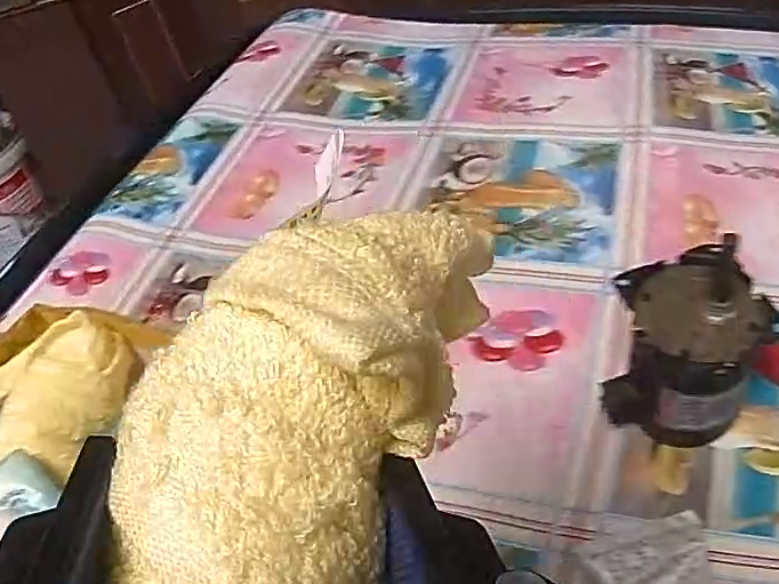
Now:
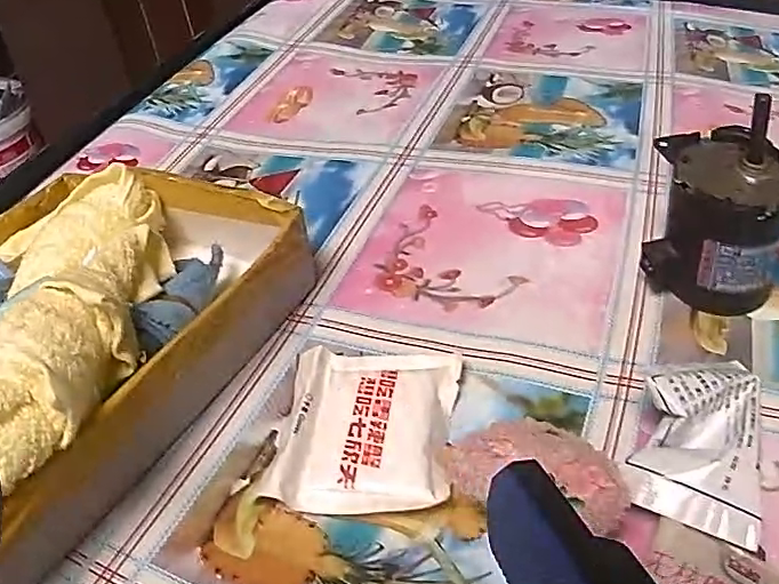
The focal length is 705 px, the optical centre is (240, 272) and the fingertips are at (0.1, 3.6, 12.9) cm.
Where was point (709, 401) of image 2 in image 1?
[647, 577]
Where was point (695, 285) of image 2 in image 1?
[655, 424]
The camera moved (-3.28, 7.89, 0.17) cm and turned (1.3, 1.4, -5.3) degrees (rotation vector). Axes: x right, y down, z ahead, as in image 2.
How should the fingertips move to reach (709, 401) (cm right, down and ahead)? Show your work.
Match in image 1: (647, 577)
Lens distortion: too large to triangulate
Depth ≈ 19.7 cm
Right of the camera ≈ 15.9 cm
Down from the camera ≈ 4.4 cm
From the fingertips = (right, down, depth) - fingertips = (15.9, 4.4, 19.7) - (0.1, 3.6, 12.9) = (15.8, 0.8, 6.8) cm
Between the fingers? no
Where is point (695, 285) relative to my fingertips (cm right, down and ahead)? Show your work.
Match in image 1: (655, 424)
Lens distortion: too large to triangulate
Depth ≈ 25.5 cm
Right of the camera ≈ 19.4 cm
Down from the camera ≈ 0.5 cm
From the fingertips = (right, down, depth) - fingertips = (19.4, 0.5, 25.5) - (0.1, 3.6, 12.9) = (19.3, -3.1, 12.6) cm
Between the fingers? no
